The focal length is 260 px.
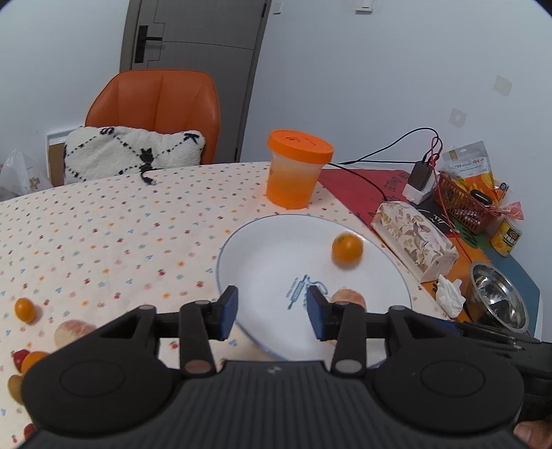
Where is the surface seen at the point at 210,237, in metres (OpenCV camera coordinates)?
(-0.080, 0.008, 0.320)

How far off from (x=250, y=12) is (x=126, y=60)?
32.98 inches

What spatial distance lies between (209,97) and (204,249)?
2.058 feet

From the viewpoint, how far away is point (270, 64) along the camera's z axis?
1370mm

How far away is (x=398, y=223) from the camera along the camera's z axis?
1.215 feet

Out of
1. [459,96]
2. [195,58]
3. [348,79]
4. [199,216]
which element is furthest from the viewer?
[195,58]

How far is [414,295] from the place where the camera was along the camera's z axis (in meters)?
0.303

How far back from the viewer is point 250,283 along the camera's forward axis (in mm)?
265

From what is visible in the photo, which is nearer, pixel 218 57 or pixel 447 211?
pixel 447 211

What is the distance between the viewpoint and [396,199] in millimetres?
562

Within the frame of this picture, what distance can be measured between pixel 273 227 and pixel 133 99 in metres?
0.753

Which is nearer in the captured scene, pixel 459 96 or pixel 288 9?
pixel 459 96

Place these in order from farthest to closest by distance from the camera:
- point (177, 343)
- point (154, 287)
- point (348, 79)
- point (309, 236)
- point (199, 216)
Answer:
point (348, 79) → point (199, 216) → point (309, 236) → point (154, 287) → point (177, 343)

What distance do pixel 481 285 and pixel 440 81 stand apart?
0.681 m

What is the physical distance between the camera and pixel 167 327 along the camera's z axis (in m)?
0.093

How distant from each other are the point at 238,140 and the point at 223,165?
4.708ft

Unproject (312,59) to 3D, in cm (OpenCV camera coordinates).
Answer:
(19.4, -85.6, 107.3)

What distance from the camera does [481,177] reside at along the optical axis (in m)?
0.541

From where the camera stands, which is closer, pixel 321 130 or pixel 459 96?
pixel 459 96

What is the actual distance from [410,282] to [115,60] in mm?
1682

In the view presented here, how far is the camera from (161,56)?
1154 mm

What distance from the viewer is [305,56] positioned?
1.108m

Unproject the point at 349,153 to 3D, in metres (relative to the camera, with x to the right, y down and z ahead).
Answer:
(0.322, -0.334, 1.036)
